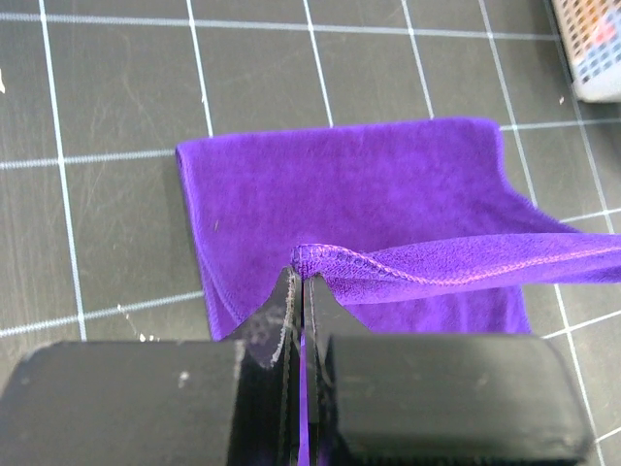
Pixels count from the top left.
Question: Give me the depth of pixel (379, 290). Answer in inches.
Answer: 6.5 in

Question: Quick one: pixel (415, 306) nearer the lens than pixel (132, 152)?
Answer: nope

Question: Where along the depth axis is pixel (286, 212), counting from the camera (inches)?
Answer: 12.1 in

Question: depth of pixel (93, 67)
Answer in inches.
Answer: 11.0 in

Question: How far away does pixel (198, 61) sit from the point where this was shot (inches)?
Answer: 12.0 in

